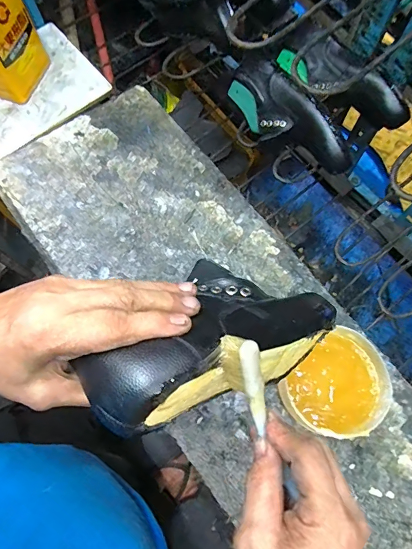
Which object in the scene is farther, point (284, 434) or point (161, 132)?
point (161, 132)

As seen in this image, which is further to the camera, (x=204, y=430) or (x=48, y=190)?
(x=48, y=190)

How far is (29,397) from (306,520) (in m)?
0.201

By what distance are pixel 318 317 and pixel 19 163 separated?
63.1 cm

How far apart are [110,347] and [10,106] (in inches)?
38.40

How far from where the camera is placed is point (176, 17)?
0.793m

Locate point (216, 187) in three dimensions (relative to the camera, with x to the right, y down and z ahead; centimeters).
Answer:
(1.8, -15.9, 73.3)

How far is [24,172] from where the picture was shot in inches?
28.70

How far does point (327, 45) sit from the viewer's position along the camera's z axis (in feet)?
2.359

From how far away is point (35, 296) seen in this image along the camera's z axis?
0.269 m

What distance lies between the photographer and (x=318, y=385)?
1.932 feet

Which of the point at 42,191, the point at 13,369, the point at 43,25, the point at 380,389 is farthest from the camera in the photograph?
the point at 43,25

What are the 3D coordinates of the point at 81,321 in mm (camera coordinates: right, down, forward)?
(-80, 31, 257)

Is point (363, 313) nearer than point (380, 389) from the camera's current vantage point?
No

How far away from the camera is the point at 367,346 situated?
0.602 metres

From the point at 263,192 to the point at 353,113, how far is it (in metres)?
0.570

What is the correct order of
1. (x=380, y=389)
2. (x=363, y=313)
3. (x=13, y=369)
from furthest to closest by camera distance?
(x=363, y=313) → (x=380, y=389) → (x=13, y=369)

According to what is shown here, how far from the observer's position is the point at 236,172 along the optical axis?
1297mm

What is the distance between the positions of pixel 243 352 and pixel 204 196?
49.4 centimetres

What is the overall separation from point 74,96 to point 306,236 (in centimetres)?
87.8

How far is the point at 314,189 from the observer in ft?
4.909

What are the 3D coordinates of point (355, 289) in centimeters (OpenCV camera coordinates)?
(51.7, 5.2, 138.7)

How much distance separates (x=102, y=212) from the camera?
71.1 cm
